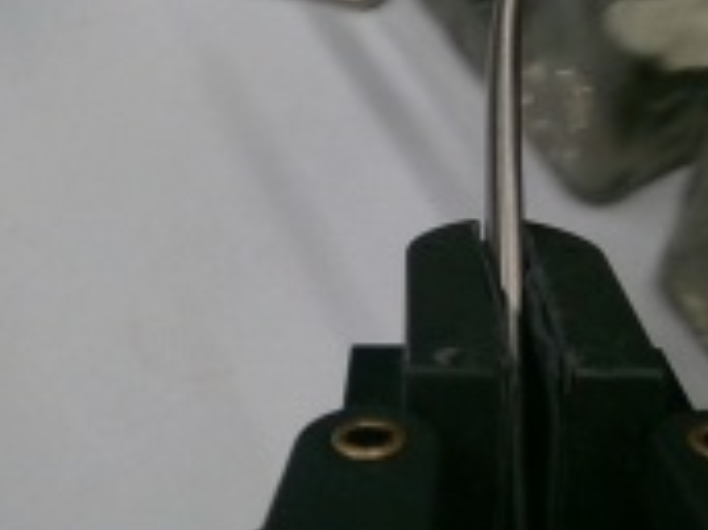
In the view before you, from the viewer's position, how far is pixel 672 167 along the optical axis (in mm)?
226

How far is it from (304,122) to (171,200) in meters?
0.042

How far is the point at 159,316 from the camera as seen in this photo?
0.224 m

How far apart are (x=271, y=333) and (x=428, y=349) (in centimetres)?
14.1

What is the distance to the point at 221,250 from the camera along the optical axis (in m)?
0.231

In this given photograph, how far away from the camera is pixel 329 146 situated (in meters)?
0.242

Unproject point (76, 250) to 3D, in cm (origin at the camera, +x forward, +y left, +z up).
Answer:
(23.6, 7.1, 0.4)

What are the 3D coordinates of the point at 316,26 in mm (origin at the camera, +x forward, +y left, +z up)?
(263, 11, 70)

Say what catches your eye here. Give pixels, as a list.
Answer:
- fork (507,6)

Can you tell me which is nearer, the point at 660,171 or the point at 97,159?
the point at 660,171

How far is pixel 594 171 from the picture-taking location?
215 millimetres

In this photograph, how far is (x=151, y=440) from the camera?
20.9 centimetres

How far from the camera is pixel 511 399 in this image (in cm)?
7.8

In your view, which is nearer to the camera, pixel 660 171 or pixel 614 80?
pixel 614 80

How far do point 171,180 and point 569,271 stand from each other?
169 millimetres

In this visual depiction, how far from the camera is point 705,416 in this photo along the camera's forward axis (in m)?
0.072

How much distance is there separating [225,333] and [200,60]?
0.290 feet

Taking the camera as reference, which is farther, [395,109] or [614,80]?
[395,109]
